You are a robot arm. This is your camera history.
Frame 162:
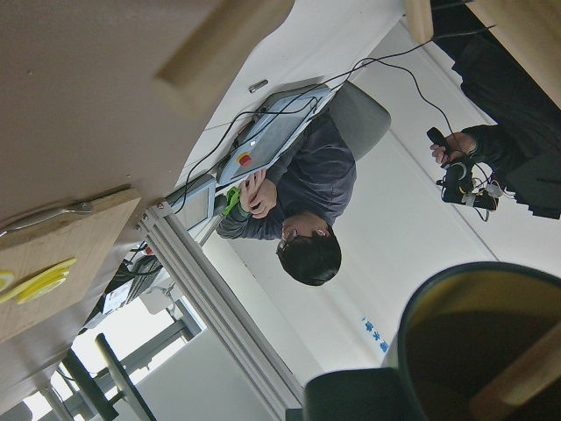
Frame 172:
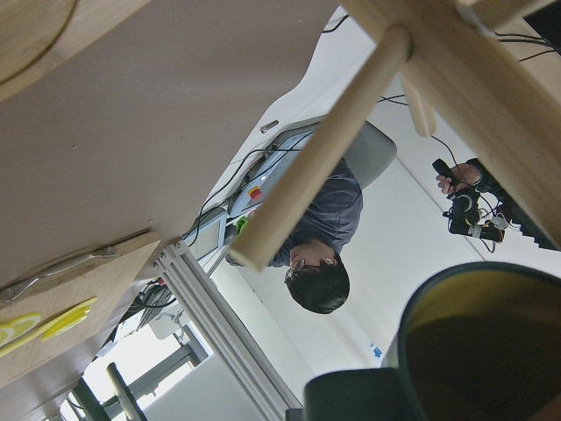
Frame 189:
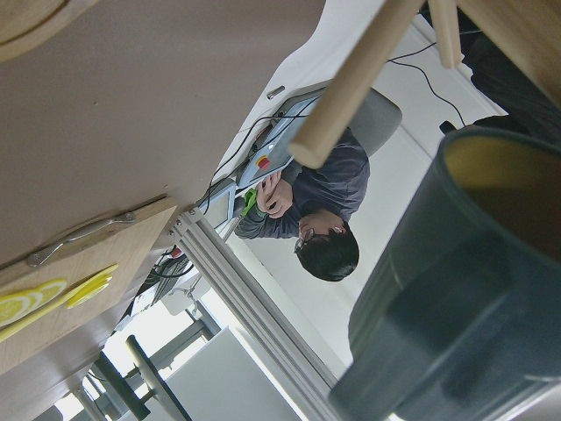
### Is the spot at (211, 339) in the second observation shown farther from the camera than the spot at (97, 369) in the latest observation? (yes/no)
no

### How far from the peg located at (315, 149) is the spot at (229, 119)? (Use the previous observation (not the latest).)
30.1 centimeters

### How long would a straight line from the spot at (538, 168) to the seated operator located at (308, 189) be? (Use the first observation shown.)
73.6 centimeters

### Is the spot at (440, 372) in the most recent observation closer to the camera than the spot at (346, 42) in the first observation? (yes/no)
yes

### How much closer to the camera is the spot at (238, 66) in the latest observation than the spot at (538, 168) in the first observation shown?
44.2 centimeters

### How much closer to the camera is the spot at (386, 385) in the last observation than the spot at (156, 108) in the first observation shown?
24.3 centimeters

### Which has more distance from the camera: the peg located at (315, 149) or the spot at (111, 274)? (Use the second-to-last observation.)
the spot at (111, 274)

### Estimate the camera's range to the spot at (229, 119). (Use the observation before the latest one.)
38.8 centimeters

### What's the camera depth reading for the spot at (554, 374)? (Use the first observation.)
13.3 centimeters

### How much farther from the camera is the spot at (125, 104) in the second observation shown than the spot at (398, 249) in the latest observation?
13.5 centimeters

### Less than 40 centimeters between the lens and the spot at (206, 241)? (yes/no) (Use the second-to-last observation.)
no

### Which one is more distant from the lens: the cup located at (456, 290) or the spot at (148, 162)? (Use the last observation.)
the spot at (148, 162)

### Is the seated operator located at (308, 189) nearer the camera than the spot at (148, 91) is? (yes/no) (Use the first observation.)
no

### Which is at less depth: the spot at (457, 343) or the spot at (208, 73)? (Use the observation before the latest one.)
the spot at (457, 343)

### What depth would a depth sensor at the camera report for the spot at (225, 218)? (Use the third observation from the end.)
145.7 centimeters

